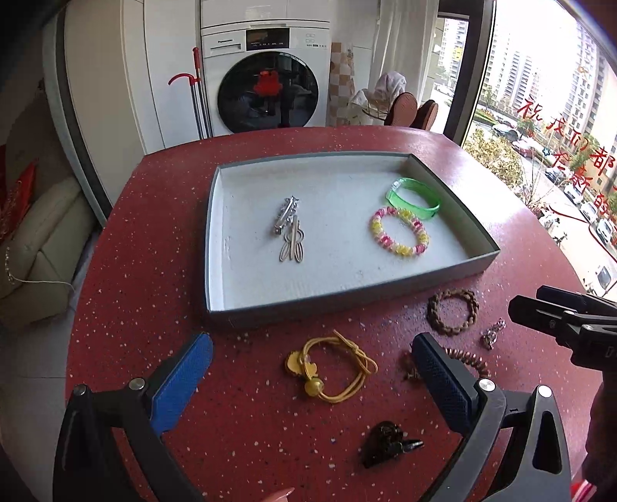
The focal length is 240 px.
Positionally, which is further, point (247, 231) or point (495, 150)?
point (495, 150)

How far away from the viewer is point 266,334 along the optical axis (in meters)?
0.177

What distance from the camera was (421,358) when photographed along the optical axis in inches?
3.60

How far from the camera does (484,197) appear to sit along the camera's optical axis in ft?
1.106

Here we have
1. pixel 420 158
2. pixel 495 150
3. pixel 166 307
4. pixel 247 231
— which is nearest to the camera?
pixel 166 307

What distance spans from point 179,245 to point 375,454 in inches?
10.55

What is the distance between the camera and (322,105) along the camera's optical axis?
1105 mm

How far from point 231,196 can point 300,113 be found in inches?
40.20

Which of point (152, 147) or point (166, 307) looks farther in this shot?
point (152, 147)

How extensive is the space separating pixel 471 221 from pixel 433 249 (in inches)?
2.64

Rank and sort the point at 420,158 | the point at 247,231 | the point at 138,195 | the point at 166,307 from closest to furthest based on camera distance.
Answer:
the point at 166,307 → the point at 247,231 → the point at 138,195 → the point at 420,158

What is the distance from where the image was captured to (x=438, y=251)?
0.237 metres

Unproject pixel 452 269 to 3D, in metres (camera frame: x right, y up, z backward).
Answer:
(0.130, -0.015, -0.188)

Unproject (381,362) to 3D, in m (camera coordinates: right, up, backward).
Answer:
(0.056, -0.085, -0.164)

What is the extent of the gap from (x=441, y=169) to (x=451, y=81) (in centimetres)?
346.5

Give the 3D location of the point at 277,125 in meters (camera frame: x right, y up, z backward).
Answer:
(-0.158, 0.648, -1.110)

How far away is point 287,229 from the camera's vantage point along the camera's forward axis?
24.9cm

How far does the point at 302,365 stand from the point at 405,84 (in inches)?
45.61

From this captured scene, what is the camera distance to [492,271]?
0.741 feet

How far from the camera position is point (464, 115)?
783 millimetres

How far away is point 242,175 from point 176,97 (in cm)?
98.5

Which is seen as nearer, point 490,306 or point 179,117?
point 490,306

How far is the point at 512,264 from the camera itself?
236 mm
